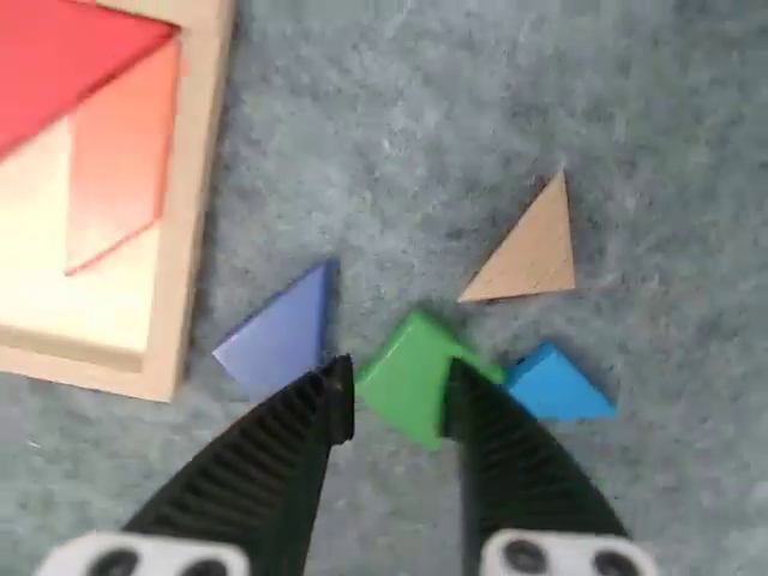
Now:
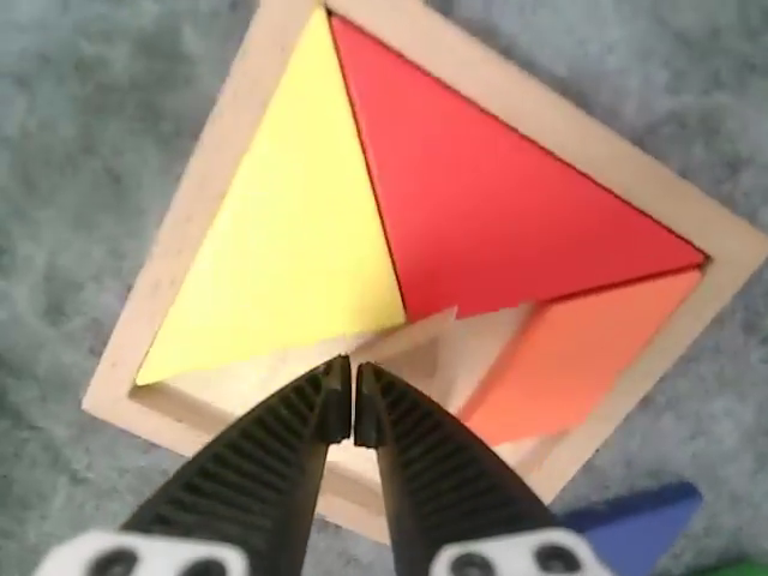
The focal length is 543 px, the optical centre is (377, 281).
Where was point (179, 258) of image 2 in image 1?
out of view
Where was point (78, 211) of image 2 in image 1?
out of view
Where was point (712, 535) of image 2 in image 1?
[381, 307]
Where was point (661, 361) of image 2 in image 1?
[197, 136]
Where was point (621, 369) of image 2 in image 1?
[165, 153]
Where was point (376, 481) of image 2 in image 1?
[52, 334]
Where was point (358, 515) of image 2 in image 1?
[34, 363]
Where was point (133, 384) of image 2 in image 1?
out of view
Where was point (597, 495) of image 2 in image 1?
[255, 295]
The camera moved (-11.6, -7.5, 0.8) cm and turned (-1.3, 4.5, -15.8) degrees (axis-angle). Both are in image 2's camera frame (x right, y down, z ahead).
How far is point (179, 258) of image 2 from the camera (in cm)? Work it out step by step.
Match in image 1: out of view, so can't triangulate
Estimated depth ≈ 12.7 cm
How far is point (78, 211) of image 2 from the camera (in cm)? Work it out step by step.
Match in image 1: out of view, so can't triangulate
Estimated depth ≈ 13.4 cm
